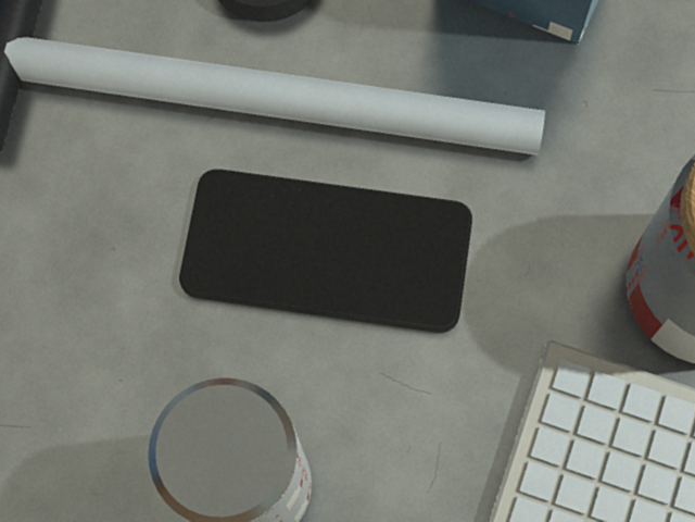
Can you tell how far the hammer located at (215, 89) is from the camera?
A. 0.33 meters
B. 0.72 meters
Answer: B
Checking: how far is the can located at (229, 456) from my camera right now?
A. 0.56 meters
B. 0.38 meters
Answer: A
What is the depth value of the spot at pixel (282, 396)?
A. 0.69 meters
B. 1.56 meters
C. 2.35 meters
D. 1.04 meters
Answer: A
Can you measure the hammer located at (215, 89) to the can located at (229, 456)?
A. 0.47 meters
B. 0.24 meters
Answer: B
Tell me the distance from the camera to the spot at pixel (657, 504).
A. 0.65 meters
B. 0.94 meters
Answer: A
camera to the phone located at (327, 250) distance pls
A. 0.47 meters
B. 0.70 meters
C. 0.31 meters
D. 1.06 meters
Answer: B
